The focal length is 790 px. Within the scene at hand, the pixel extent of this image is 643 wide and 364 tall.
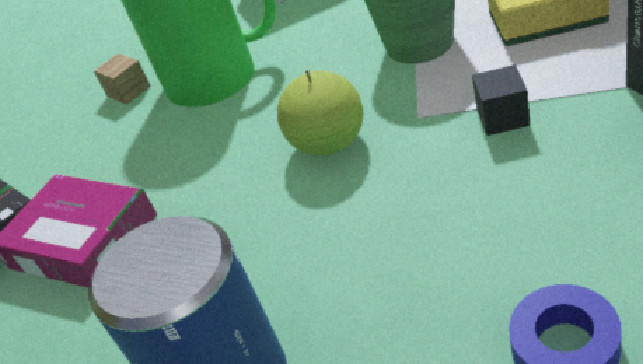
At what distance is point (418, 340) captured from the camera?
464mm

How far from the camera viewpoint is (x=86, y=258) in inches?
21.50

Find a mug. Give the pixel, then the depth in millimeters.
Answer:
(191, 20), 641 millimeters

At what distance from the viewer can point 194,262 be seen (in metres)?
0.399

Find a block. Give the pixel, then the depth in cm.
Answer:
(122,79), 71.1 cm

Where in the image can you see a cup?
(416,7)

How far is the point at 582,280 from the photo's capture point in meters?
0.464

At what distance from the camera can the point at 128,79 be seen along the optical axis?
28.18 inches
